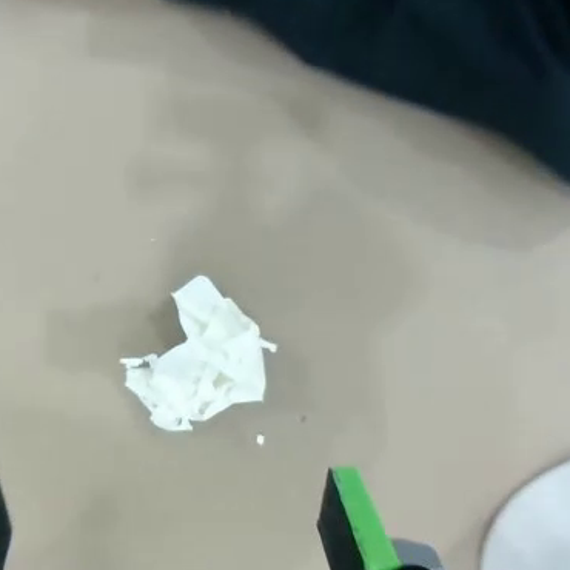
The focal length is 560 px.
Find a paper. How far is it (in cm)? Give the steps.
Location: (210, 372)
Edges: (151, 417), (246, 316)
Size in the image = √((246 - 151)² + (417 - 316)²) = 139 px
Real size ≈ 6.9 cm
Distance = focal length × real size / size in the image = 560 × 6.9 / 139 = 27.8 cm
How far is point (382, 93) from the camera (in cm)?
24.2
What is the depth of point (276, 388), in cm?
28.0
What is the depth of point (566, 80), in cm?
17.0
